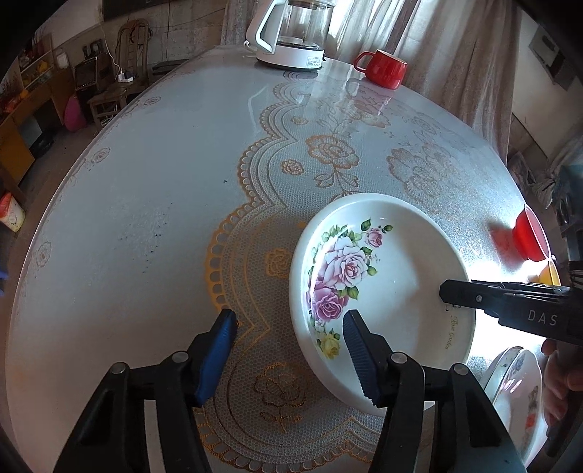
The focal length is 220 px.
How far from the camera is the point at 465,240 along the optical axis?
0.20 m

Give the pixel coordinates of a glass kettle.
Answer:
[292, 36]

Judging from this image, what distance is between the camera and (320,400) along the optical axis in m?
0.11

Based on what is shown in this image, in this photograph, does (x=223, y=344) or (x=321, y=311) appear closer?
(x=223, y=344)

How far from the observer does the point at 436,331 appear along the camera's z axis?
13.7 cm

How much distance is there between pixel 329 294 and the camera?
0.14m

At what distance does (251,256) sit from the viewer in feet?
0.47

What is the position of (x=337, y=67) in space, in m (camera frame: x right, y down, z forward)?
(0.113, -0.432, 0.378)

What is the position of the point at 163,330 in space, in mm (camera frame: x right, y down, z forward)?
(-75, 46, 112)

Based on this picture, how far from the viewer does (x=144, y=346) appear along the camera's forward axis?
0.10 metres

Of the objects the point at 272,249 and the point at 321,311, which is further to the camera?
the point at 272,249

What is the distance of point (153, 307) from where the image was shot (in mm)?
117

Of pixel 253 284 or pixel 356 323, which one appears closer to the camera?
pixel 356 323

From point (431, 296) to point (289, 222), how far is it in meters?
0.13

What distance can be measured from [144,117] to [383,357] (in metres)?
0.32

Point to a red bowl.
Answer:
(532, 237)

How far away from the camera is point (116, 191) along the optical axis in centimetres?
14.4

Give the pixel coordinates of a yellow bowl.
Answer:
(547, 275)

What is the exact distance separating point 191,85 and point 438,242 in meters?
0.37

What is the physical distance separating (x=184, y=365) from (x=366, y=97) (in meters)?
0.44
